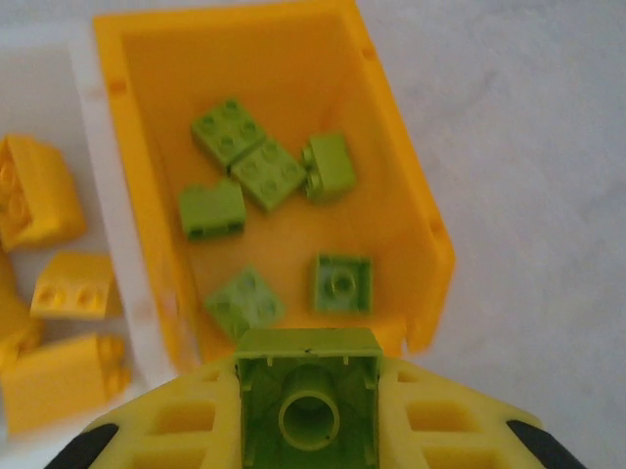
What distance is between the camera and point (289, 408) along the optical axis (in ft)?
0.26

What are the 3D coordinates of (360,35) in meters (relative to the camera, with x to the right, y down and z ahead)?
(0.025, -0.094, 0.179)

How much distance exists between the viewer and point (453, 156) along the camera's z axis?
268 millimetres

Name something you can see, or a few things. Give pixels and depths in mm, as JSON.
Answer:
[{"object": "lime green brick", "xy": [309, 405], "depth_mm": 79}, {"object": "orange-yellow bin", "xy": [421, 210], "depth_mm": 164}]

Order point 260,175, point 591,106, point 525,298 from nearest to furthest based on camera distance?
point 260,175 < point 525,298 < point 591,106

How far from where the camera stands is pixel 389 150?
173mm

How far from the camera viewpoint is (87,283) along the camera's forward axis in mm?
174

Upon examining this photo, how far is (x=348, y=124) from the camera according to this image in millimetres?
204

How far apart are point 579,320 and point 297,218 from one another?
203 mm

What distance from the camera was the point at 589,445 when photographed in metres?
0.24

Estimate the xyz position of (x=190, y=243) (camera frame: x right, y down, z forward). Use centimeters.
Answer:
(-6.5, 0.4, 21.3)

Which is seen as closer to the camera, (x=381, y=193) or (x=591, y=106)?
(x=381, y=193)

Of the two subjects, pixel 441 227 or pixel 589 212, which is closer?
pixel 441 227

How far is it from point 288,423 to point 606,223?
30.8cm

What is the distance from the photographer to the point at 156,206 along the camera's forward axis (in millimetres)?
142

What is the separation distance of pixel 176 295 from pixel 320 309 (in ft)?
0.29

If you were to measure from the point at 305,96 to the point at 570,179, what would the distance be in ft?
0.69

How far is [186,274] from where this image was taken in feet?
0.58
